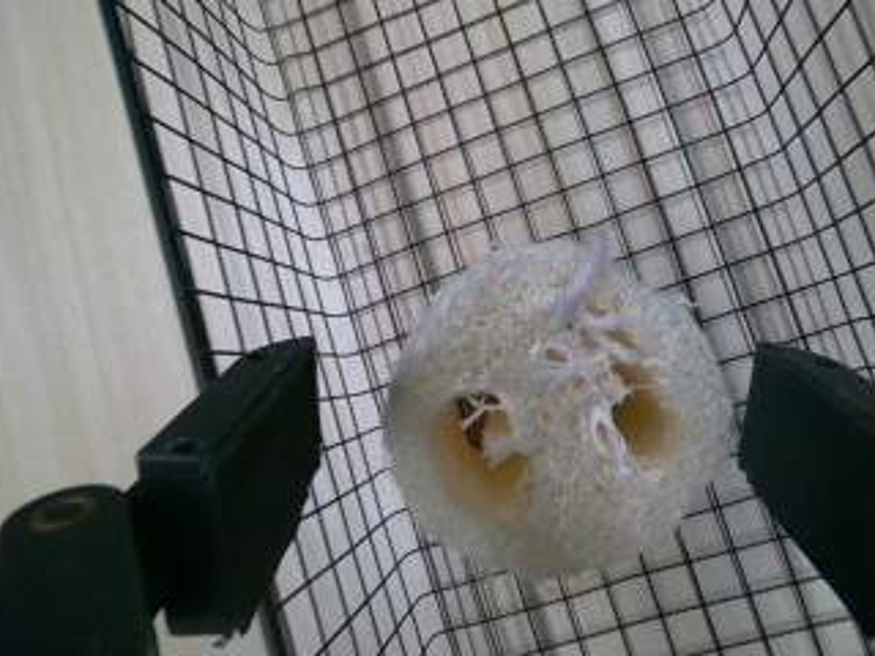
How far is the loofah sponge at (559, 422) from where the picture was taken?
Depth: 104mm.
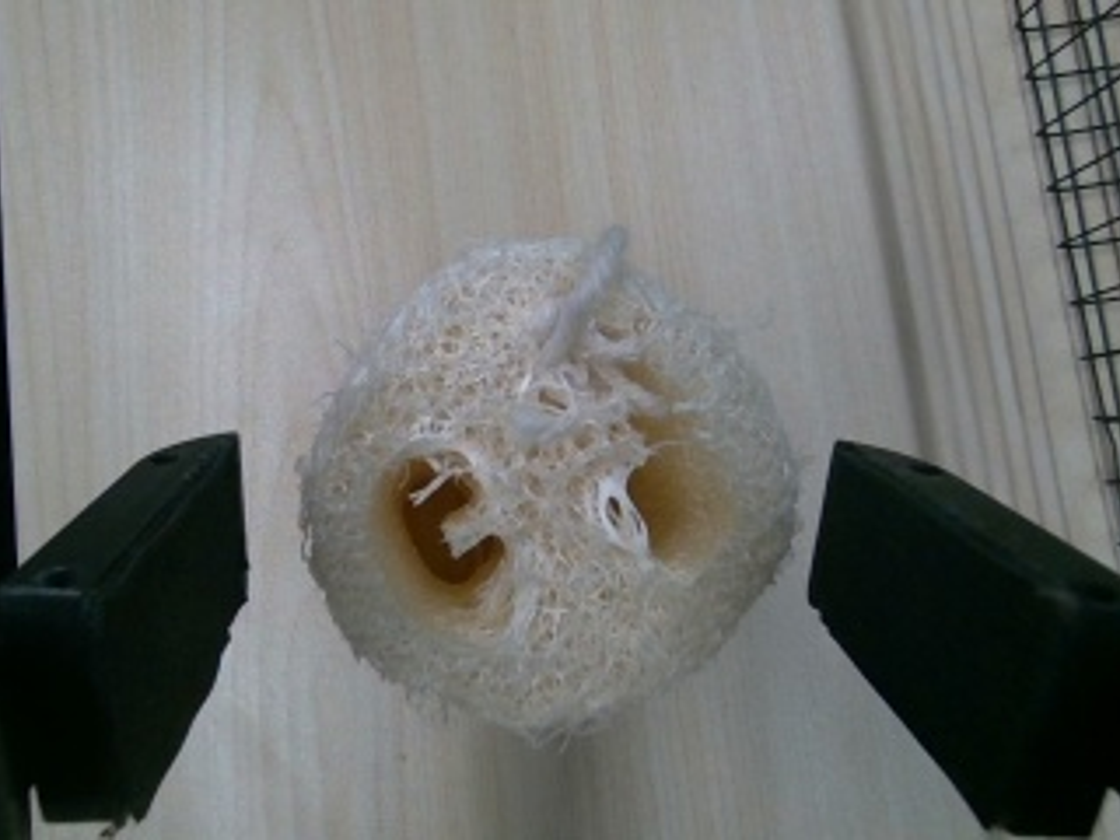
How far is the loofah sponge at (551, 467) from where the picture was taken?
Depth: 93mm.
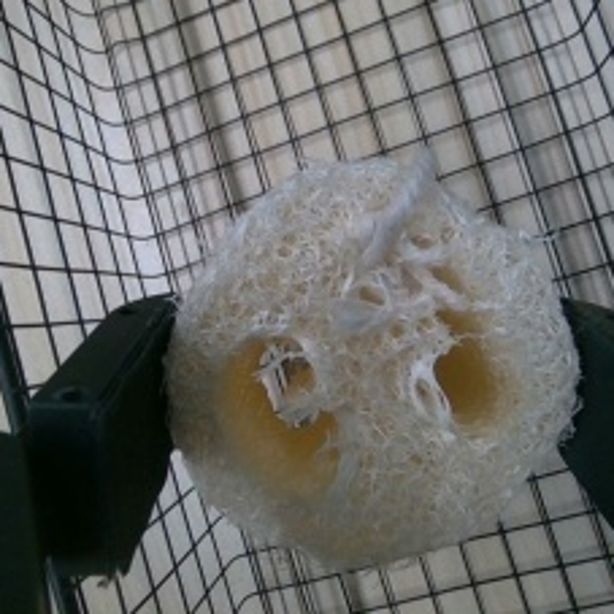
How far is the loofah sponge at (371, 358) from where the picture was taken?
Depth: 72mm.
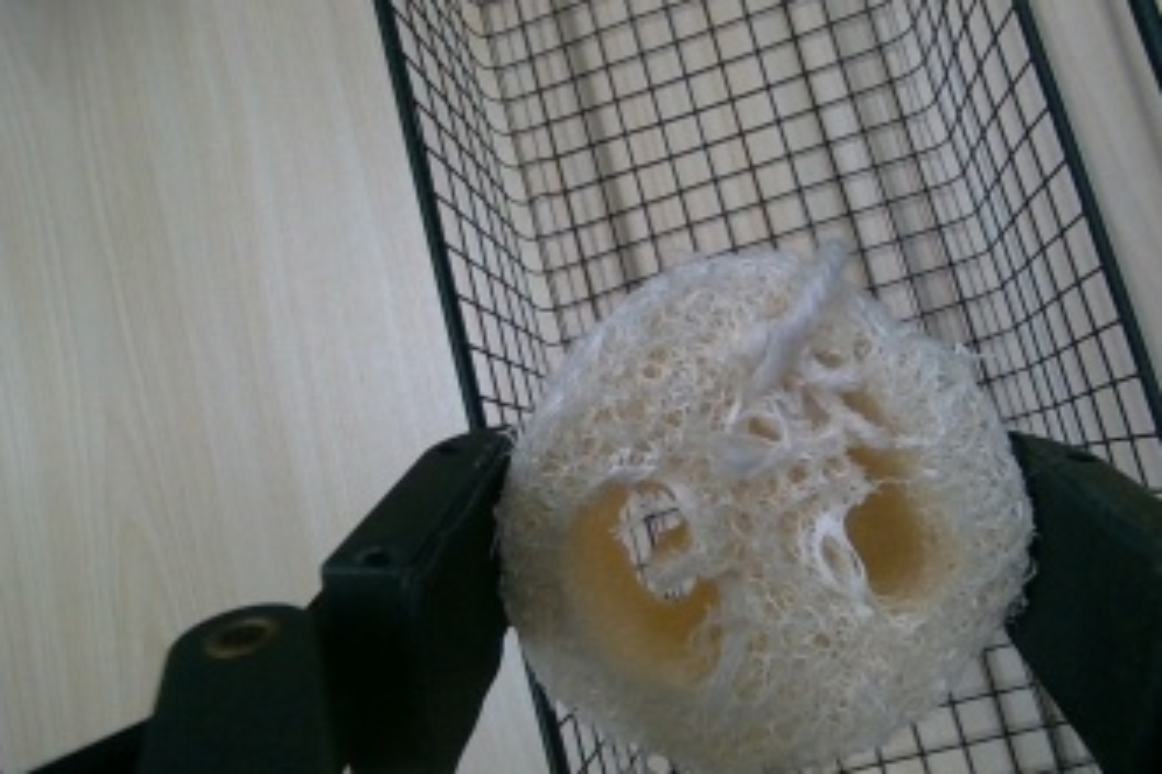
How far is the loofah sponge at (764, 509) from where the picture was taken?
Depth: 72mm.
